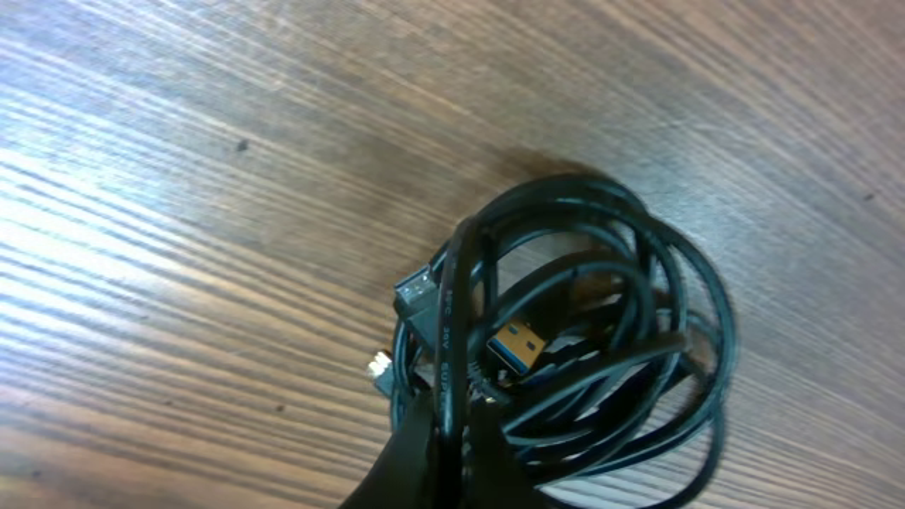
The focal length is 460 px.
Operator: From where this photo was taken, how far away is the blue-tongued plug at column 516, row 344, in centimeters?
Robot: 16.1 centimeters
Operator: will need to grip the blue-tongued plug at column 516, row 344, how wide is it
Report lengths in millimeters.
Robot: 17 millimeters
